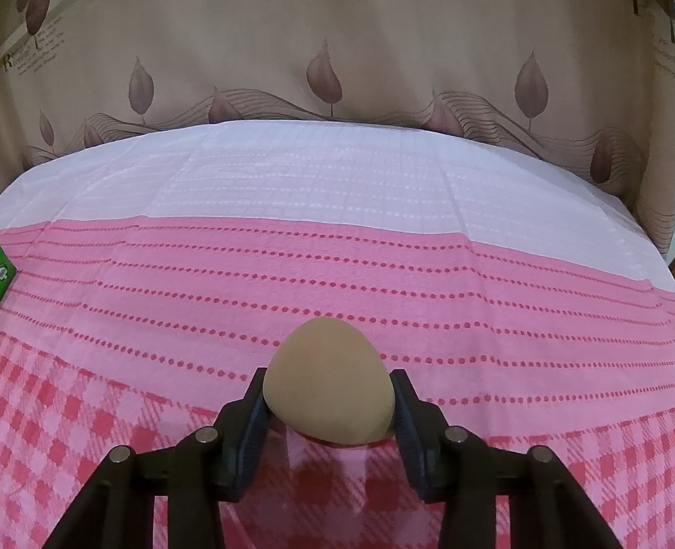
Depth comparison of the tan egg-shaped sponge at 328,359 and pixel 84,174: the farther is pixel 84,174.
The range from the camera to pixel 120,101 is 0.321 meters.
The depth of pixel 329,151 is 0.281 meters.
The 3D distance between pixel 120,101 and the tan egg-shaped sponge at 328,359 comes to 0.501 meters.
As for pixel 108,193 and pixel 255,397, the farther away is pixel 108,193.
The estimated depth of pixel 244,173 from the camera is 0.249 meters.
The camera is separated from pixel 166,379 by 0.119 meters.
